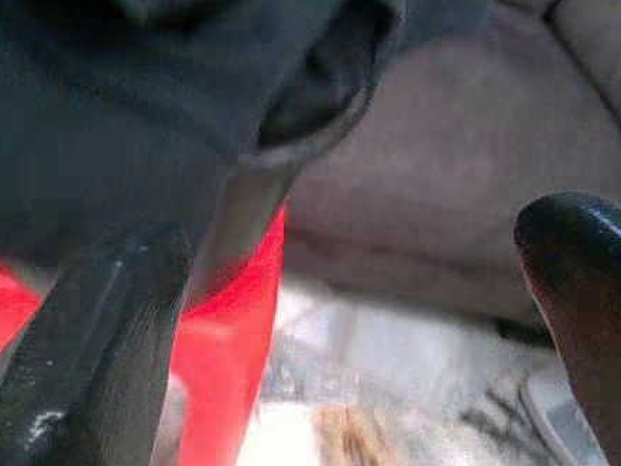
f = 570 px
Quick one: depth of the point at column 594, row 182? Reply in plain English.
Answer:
The photo places the point at column 594, row 182 at a depth of 807 mm.
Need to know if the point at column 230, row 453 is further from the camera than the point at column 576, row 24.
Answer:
No
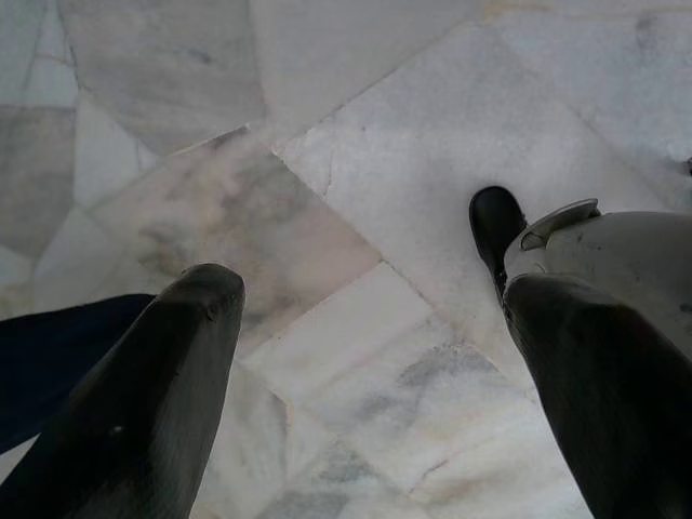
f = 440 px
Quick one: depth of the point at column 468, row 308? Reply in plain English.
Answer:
The photo places the point at column 468, row 308 at a depth of 644 mm.
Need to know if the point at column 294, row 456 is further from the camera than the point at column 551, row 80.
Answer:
Yes
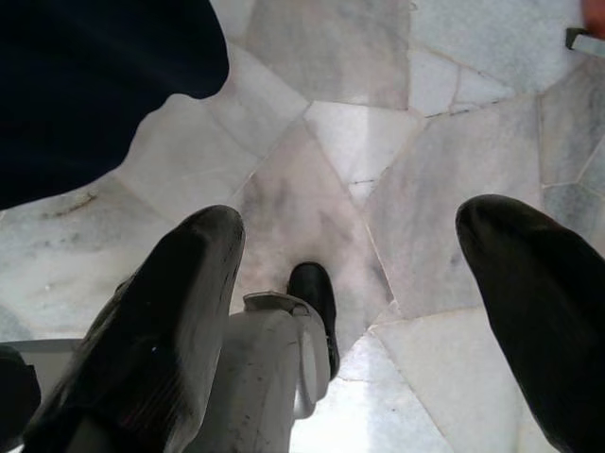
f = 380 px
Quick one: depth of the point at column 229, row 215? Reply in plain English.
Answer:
The photo places the point at column 229, row 215 at a depth of 92 mm.
